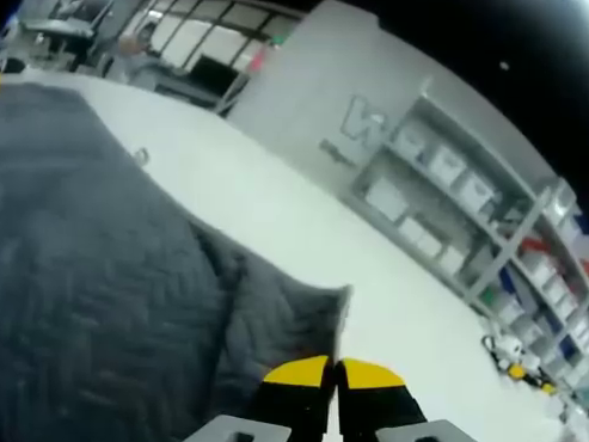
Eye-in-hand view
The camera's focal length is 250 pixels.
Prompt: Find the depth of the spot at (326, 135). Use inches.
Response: It's roughly 105.0 in from the lens.

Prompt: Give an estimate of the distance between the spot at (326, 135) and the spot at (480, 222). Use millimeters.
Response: Around 1799 mm, point to point.

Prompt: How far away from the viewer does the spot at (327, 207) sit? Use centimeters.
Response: Depth: 79.6 cm.

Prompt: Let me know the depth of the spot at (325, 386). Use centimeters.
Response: I'd estimate 8.2 cm.

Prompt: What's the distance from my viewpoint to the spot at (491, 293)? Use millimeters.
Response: Somewhere near 2100 mm.

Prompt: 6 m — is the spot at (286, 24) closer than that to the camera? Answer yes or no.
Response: Yes.

